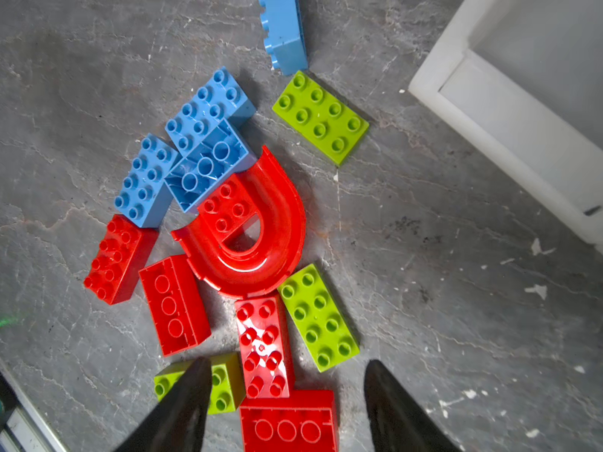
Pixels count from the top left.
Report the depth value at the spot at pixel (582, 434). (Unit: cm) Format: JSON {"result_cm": 15.5}
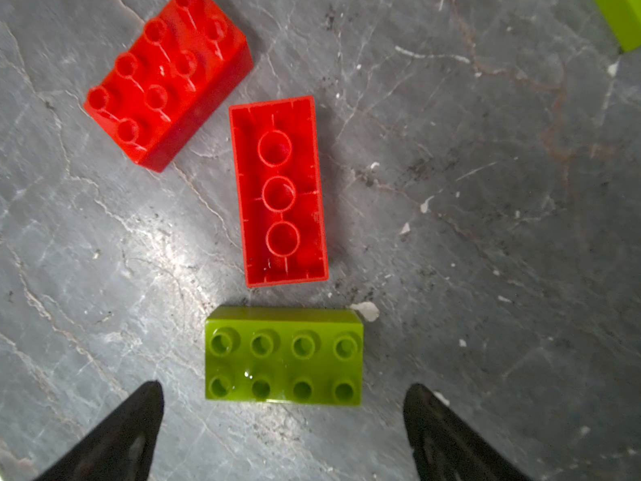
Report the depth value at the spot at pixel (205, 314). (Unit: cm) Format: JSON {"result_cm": 12.2}
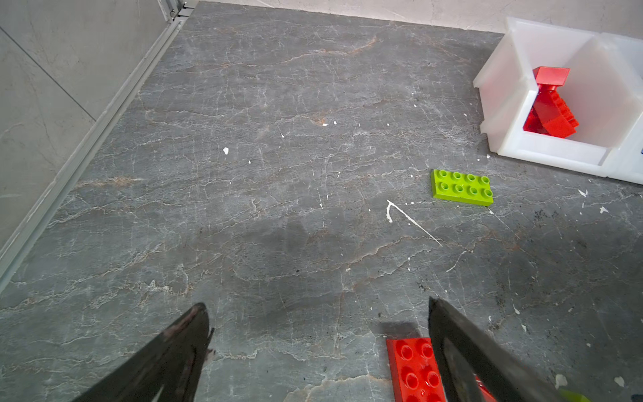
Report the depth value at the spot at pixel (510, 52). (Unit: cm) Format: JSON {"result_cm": 27.9}
